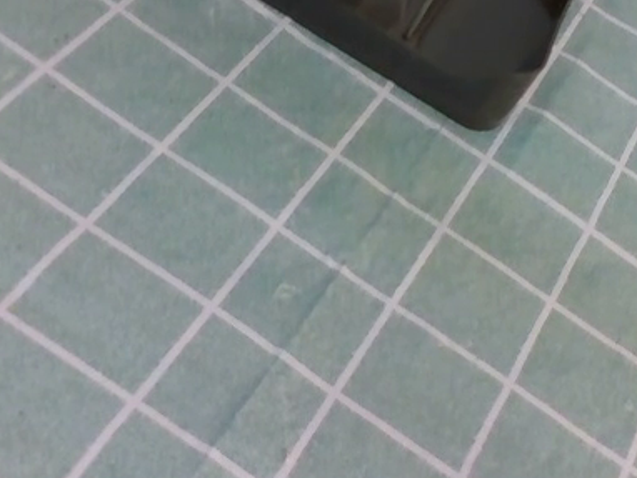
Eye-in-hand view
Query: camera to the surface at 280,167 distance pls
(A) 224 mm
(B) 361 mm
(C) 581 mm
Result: (B)
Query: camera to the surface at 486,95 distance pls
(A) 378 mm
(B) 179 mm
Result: (A)
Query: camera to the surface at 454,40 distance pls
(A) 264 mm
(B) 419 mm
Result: (B)
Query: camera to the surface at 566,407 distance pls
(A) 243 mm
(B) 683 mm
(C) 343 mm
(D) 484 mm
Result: (C)
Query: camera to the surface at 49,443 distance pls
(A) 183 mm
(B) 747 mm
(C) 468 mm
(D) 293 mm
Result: (D)
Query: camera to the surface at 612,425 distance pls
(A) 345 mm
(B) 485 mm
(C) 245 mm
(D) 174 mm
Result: (A)
